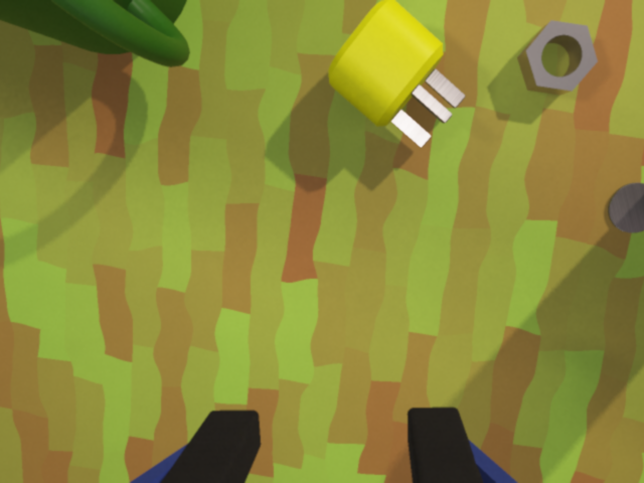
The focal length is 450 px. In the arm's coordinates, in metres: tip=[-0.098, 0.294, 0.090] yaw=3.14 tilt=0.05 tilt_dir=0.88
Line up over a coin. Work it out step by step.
Coin: at (634, 207)
Where the gripper would land: (366, 267)
Gap right in the image ~ 0.124 m
Gap up in the image ~ 0.026 m
Image right, in the arm's axes = (cos(yaw), sin(yaw)) = (cos(3.14), sin(3.14)) = (-1.000, 0.002)
Image up, in the arm's axes = (-sin(yaw), cos(yaw)) = (-0.002, -1.000)
Move = gap right * image right + gap up * image up = 0.124 * (-1.000, 0.002) + 0.026 * (-0.002, -1.000) = (-0.124, -0.026) m
Goal = tip + move = (-0.098, 0.294) + (-0.124, -0.026) = (-0.222, 0.268) m
Length of the move = sqrt((-0.124)**2 + (-0.026)**2) = 0.127 m
Lined up before moving (within 0.02 m)? 0.127 >= 0.02, so no
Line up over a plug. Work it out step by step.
Plug: at (392, 69)
Where the gripper would land: (366, 267)
Gap right in the image ~ 0.014 m
Gap up in the image ~ 0.085 m
Image right, in the arm's axes = (cos(yaw), sin(yaw)) = (cos(3.14), sin(3.14)) = (-1.000, 0.002)
Image up, in the arm's axes = (-sin(yaw), cos(yaw)) = (-0.002, -1.000)
Move = gap right * image right + gap up * image up = 0.014 * (-1.000, 0.002) + 0.085 * (-0.002, -1.000) = (-0.014, -0.085) m
Goal = tip + move = (-0.098, 0.294) + (-0.014, -0.085) = (-0.112, 0.209) m
Length of the move = sqrt((-0.014)**2 + (-0.085)**2) = 0.086 m
Lined up before moving (within 0.02 m)? 0.086 >= 0.02, so no
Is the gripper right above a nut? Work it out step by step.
Nut: at (575, 50)
Where the gripper would land: (366, 267)
Gap right in the image ~ 0.091 m
Gap up in the image ~ 0.094 m
Image right, in the arm's axes = (cos(yaw), sin(yaw)) = (cos(3.14), sin(3.14)) = (-1.000, 0.002)
Image up, in the arm's axes = (-sin(yaw), cos(yaw)) = (-0.002, -1.000)
Move = gap right * image right + gap up * image up = 0.091 * (-1.000, 0.002) + 0.094 * (-0.002, -1.000) = (-0.091, -0.094) m
Goal = tip + move = (-0.098, 0.294) + (-0.091, -0.094) = (-0.189, 0.200) m
Length of the move = sqrt((-0.091)**2 + (-0.094)**2) = 0.131 m
Lined up (within 0.02 m)? 0.131 >= 0.02, so no
